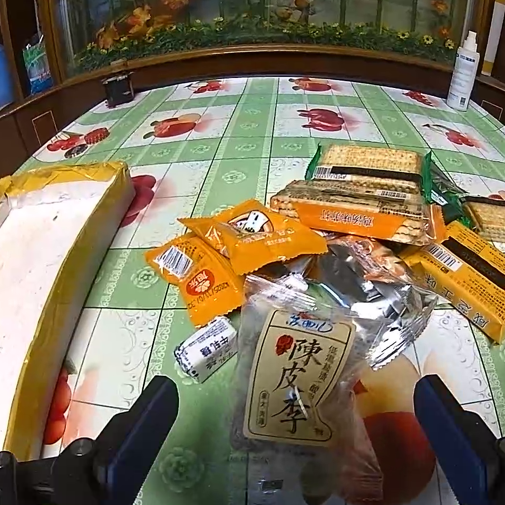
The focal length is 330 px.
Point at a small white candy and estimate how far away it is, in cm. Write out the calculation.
Pixel: (206, 349)
Edges: (181, 371), (235, 328)
Size in the image = sqrt((235 - 181)**2 + (371 - 328)**2) = 69 px
Physical size ~ 3.5 cm
Depth = focal length * physical size / size in the image = 330 * 3.5 / 69 = 16.7 cm
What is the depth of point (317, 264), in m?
0.194
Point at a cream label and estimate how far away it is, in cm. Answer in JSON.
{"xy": [295, 381], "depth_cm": 12.6}
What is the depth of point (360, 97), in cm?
48.6
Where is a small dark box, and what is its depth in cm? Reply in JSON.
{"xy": [119, 91], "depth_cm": 47.0}
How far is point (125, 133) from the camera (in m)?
0.382
